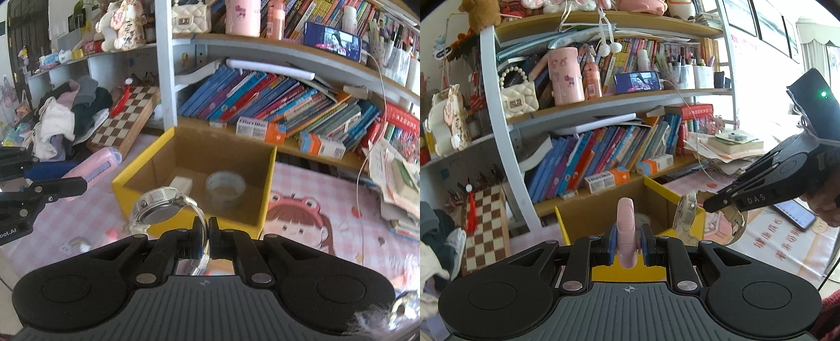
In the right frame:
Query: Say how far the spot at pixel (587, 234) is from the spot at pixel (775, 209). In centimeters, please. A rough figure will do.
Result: 52 cm
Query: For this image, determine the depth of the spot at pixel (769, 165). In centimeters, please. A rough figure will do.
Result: 17 cm
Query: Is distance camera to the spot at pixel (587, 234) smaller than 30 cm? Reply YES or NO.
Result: NO
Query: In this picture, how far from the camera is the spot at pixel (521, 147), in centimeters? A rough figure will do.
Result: 68 cm
